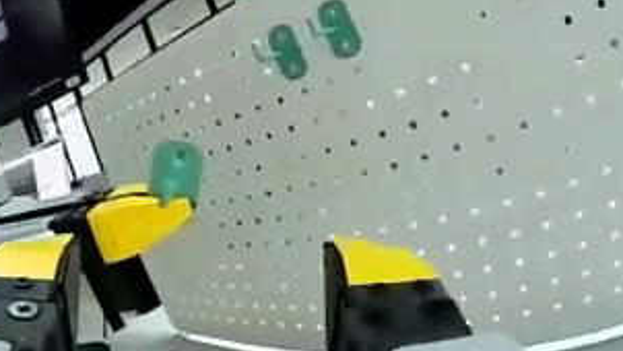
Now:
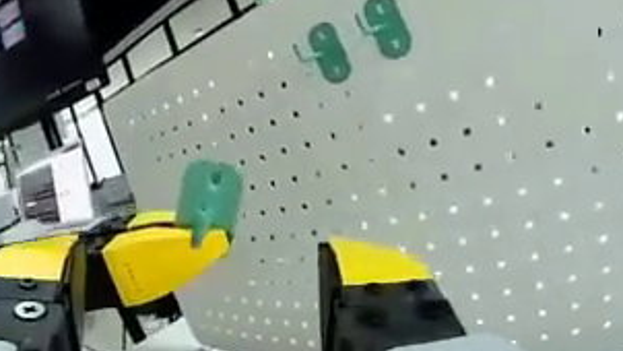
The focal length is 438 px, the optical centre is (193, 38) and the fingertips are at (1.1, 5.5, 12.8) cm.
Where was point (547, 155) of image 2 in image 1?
[489, 146]
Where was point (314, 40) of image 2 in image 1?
[274, 40]
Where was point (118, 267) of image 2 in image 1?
[101, 231]
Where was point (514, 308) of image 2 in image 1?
[465, 289]
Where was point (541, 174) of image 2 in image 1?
[485, 164]
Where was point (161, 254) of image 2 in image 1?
[136, 221]
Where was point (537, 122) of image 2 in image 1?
[484, 114]
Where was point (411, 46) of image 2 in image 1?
[361, 47]
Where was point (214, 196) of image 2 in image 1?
[179, 170]
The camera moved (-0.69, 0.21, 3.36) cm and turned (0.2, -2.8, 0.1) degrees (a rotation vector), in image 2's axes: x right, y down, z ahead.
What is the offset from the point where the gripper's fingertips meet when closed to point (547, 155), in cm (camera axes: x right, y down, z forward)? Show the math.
Match in image 1: (489, 146)
Lens distortion: too large to triangulate
Depth ≈ 19.4 cm
Right of the camera ≈ 21.5 cm
Down from the camera ≈ 7.1 cm
Offset = (right, down, depth) - fingertips = (21.5, 7.1, 19.4) - (1.1, 5.5, 12.8) = (20.4, 1.6, 6.6) cm
Would closing now pinch that exact spot? no
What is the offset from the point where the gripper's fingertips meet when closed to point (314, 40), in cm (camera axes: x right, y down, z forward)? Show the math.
Match in image 1: (274, 40)
Lens distortion: too large to triangulate
Depth ≈ 31.6 cm
Right of the camera ≈ 9.0 cm
Down from the camera ≈ 0.1 cm
Offset = (right, down, depth) - fingertips = (9.0, 0.1, 31.6) - (1.1, 5.5, 12.8) = (7.9, -5.4, 18.8) cm
Would closing now pinch that exact spot? no
